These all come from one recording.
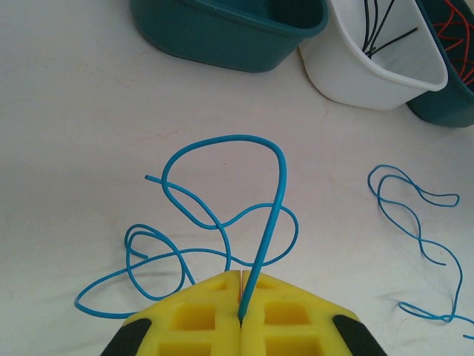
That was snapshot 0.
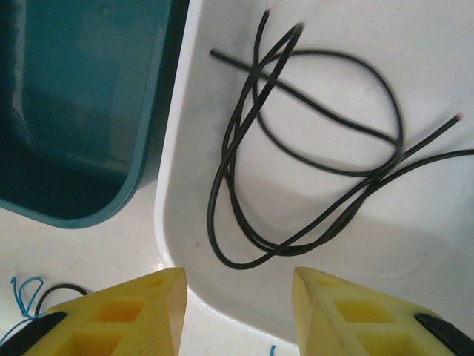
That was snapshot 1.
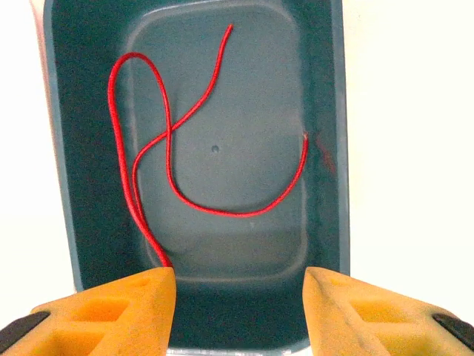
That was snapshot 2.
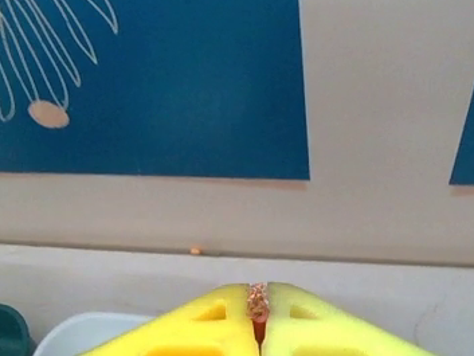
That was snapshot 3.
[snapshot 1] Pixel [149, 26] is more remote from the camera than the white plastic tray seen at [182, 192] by 3.4 cm.
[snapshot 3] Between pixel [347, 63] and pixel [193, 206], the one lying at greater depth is pixel [193, 206].
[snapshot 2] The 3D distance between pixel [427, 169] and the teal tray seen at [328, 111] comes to 9.8 cm.
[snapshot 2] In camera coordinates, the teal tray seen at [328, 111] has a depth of 16.1 cm.
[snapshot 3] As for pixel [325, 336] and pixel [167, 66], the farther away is pixel [167, 66].
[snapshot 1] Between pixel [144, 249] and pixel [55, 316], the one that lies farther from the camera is pixel [144, 249].
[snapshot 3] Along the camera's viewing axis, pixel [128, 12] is 36.1 cm out.
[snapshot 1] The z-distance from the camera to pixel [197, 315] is 21.9 cm.
